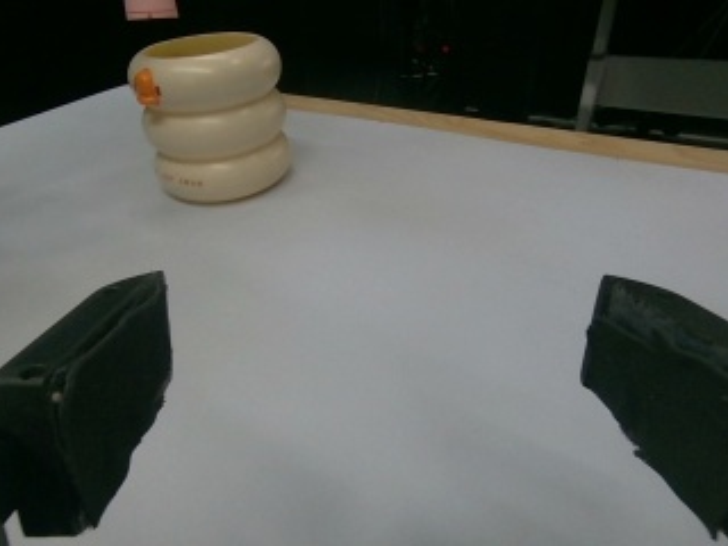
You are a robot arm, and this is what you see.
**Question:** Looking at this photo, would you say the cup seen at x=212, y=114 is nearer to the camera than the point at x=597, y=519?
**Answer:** no

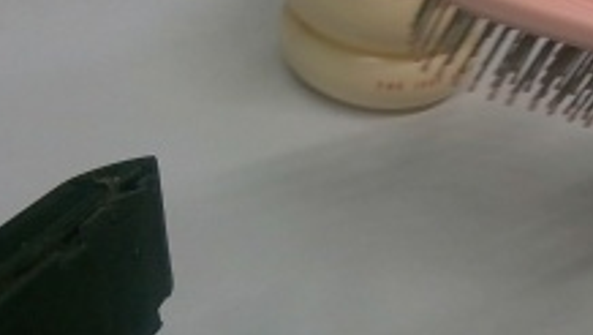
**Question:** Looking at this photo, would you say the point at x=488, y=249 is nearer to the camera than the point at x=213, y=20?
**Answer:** yes

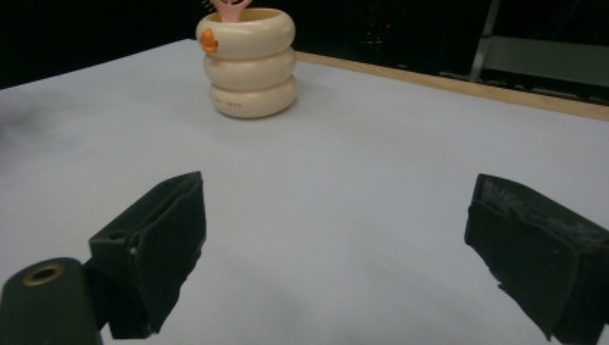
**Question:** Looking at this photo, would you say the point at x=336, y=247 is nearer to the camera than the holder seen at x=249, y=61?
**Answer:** yes

